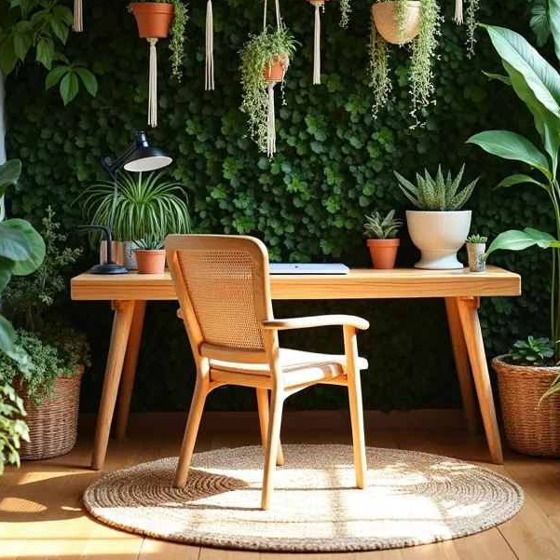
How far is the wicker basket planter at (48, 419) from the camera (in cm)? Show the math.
Opposite edges: (81, 366), (21, 459)
True span ≈ 44.2 cm
Span in pixels = √((81 - 21)² + (459 - 366)²) = 111 px
Focal length ≈ 970 px
Distance from the camera = focal length · true span / span in pixels = 970 · 44.2 / 111 = 386.3 cm
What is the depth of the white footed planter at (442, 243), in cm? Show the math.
Opposite edges: (406, 219), (471, 219)
True span ≈ 28.4 cm
Span in pixels = 471 - 406 = 65 px
Distance from the camera = focal length · true span / span in pixels = 970 · 28.4 / 65 = 423.8 cm
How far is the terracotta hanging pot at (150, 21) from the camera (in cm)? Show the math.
Opposite edges: (132, 12), (173, 12)
True span ≈ 17.8 cm
Span in pixels = 173 - 132 = 41 px
Distance from the camera = focal length · true span / span in pixels = 970 · 17.8 / 41 = 421.1 cm
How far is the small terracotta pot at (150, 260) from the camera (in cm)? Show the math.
Opposite edges: (136, 260), (165, 260)
True span ≈ 12.2 cm
Span in pixels = 165 - 136 = 29 px
Distance from the camera = focal length · true span / span in pixels = 970 · 12.2 / 29 = 408.1 cm
